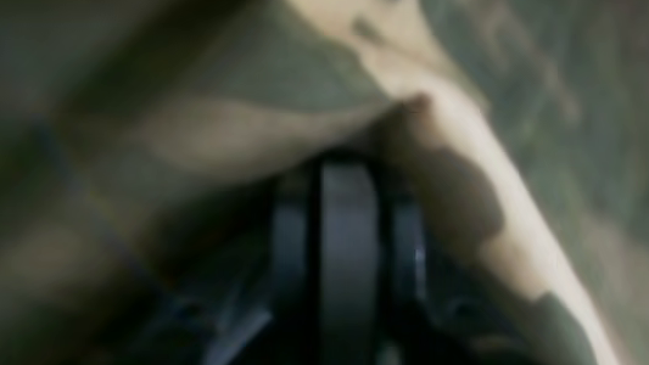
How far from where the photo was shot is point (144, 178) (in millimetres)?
96

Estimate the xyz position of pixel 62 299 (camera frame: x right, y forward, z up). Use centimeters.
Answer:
(-3.9, 9.7, -1.8)

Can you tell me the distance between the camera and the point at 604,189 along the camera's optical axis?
5.38 inches

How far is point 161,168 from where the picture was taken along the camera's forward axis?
0.315ft

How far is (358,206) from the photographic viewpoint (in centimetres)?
9.3

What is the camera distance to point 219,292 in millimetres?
84

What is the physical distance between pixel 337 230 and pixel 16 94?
0.050 m

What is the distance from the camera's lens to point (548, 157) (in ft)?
0.432

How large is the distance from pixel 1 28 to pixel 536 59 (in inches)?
3.58

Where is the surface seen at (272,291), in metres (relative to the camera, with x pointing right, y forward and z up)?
(-0.007, 0.090, -0.015)

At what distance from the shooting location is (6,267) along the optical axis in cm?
9.7

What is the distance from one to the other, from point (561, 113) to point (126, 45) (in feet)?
0.271

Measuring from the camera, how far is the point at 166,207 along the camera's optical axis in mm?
97

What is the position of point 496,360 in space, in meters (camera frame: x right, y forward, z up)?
(0.019, 0.072, -0.020)

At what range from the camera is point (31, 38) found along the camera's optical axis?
0.098 m
